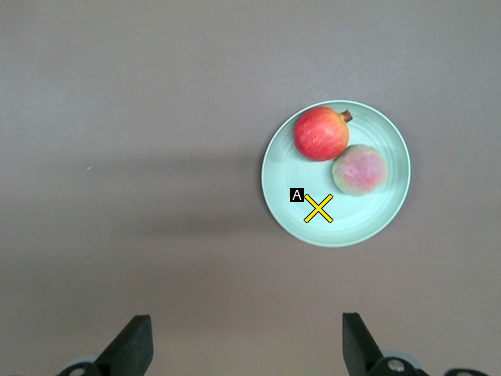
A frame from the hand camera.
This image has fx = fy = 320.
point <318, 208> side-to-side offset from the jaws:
3.7 inches to the right
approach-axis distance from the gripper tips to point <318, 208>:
14.0 inches
